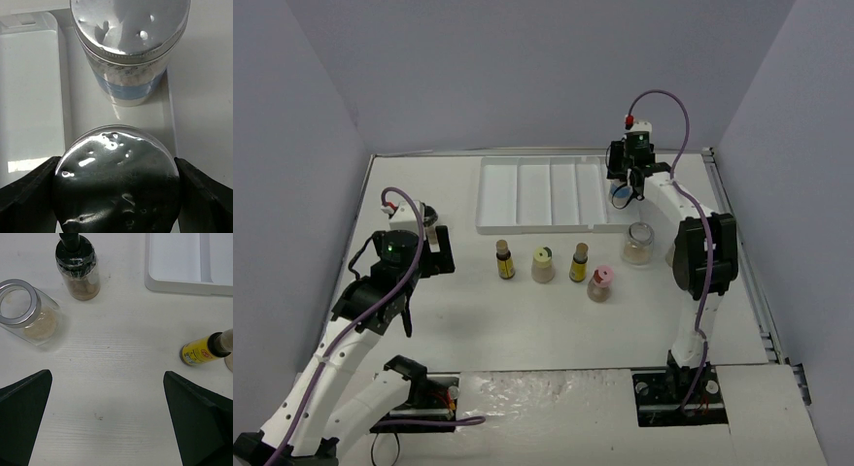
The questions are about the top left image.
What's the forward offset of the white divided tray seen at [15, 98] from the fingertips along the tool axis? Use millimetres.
about 116 millimetres
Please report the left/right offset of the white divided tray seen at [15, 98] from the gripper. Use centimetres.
10.2 centimetres to the left
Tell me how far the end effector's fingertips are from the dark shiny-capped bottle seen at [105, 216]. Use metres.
about 0.040 metres
